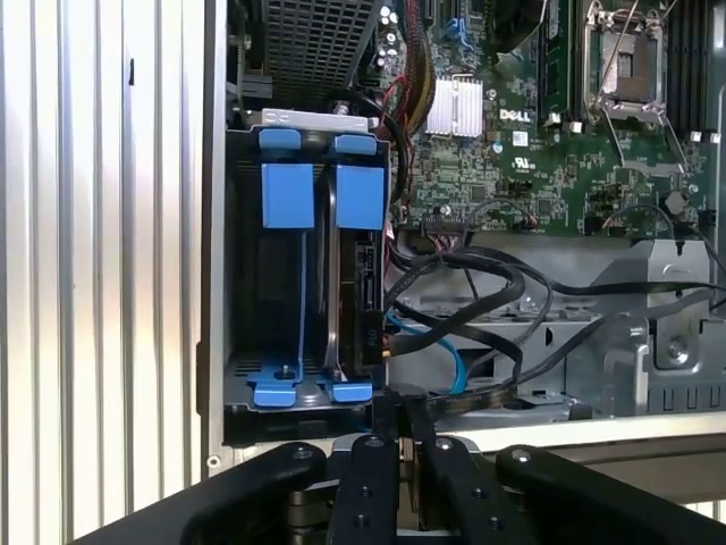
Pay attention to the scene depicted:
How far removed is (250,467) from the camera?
100 millimetres

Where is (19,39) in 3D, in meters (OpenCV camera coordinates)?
(-0.230, -0.160, 0.298)

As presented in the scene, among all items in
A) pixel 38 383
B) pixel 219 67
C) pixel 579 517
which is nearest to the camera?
pixel 579 517

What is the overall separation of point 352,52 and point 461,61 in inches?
5.59

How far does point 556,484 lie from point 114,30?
377 mm

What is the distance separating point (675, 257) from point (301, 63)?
26.5cm

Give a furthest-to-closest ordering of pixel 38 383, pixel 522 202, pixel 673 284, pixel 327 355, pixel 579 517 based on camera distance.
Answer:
1. pixel 522 202
2. pixel 38 383
3. pixel 673 284
4. pixel 327 355
5. pixel 579 517

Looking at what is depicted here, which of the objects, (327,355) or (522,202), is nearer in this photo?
(327,355)

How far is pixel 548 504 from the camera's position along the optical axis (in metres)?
0.095

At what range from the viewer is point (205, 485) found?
0.093 m

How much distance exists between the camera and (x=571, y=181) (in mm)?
366

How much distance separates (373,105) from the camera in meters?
0.250

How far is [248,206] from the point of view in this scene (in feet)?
1.017

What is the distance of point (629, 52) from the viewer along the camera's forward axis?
0.372 m

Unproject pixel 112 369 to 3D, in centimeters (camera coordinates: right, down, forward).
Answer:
(-17.4, 6.4, 31.2)

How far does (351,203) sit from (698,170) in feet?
1.221

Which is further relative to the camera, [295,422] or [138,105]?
[138,105]

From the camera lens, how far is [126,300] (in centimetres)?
31.4

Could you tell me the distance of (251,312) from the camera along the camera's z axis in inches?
12.55

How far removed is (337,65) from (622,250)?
294 mm

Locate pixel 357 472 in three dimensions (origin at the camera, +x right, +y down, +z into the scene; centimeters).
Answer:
(-0.1, 4.2, 9.7)

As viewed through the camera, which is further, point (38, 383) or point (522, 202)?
point (522, 202)

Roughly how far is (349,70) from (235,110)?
9.2 cm
